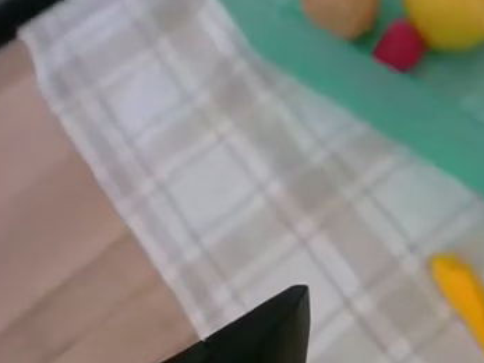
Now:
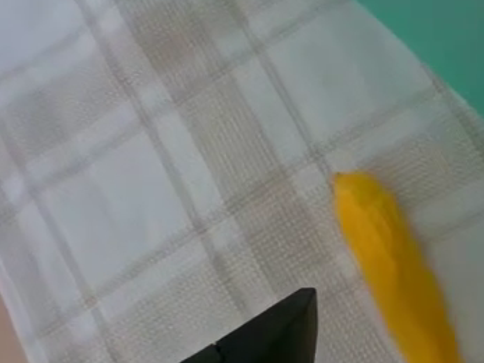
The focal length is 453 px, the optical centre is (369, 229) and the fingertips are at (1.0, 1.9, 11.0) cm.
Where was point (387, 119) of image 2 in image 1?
[452, 222]
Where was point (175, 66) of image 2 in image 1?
[317, 208]
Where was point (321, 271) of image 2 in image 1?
[430, 317]
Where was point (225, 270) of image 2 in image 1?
[367, 327]
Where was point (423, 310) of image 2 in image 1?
out of view
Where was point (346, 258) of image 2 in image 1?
[444, 307]
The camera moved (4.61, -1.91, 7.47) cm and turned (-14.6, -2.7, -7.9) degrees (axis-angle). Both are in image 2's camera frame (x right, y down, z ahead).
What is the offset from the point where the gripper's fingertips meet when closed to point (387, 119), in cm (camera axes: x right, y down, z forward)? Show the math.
Same point in image 1: (452, 222)
Lens distortion: small
Without the rotation = (452, 222) rotated by (14.6, 2.7, 7.9) degrees = (486, 117)
Shift in x = 486 − 387 = 99 px
Pixels from centre = 486 − 369 = 117 px
Depth = (focal length × move right − pixels from centre × move ahead) ÷ shift = (453 × 4.61 − 117 × 7.47) ÷ 99 = (2088.33 − 873.99) ÷ 99 = 1214.34 ÷ 99 = 12.3 cm
Right of the camera = (x − centre x) × depth ÷ focal length = (387 − 369) × 12.3 ÷ 453 = 0.5 cm
Down from the camera = (y − centre y) × depth ÷ focal length = (119 − 229) × 12.3 ÷ 453 = -3.0 cm
From the fingertips = (right, down, depth) − fingertips = (0.5, -3.0, 12.3) − (1.0, 1.9, 11.0) = (-0.5, -4.9, 1.3) cm
Between the fingers? no
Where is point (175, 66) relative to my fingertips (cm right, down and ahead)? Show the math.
Same point in image 1: (317, 208)
Lens distortion: small
Without the rotation = (317, 208) rotated by (14.6, 2.7, 7.9) degrees = (348, 83)
Shift in x = 348 − 175 = 173 px
Pixels from centre = 348 − 369 = -21 px
Depth = (focal length × move right − pixels from centre × move ahead) ÷ shift = (453 × 4.61 − (-21) × 7.47) ÷ 173 = (2088.33 − (-156.87)) ÷ 173 = 2245.2 ÷ 173 = 13.0 cm
Right of the camera = (x − centre x) × depth ÷ focal length = (175 − 369) × 13.0 ÷ 453 = -5.6 cm
Down from the camera = (y − centre y) × depth ÷ focal length = (66 − 229) × 13.0 ÷ 453 = -4.7 cm
From the fingertips = (right, down, depth) − fingertips = (-5.6, -4.7, 13.0) − (1.0, 1.9, 11.0) = (-6.6, -6.6, 2.0) cm
Between the fingers? no
